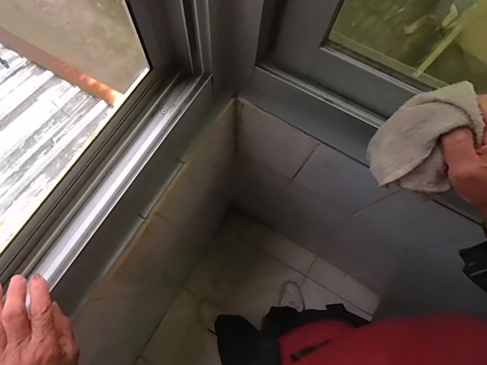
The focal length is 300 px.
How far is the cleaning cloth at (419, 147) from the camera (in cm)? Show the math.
Edge pixels: (370, 139), (483, 139)
Actual span ≈ 11.2 cm
Apparent span = 483 - 370 = 113 px
Distance = focal length × actual span / apparent span = 300 × 11.2 / 113 = 29.7 cm
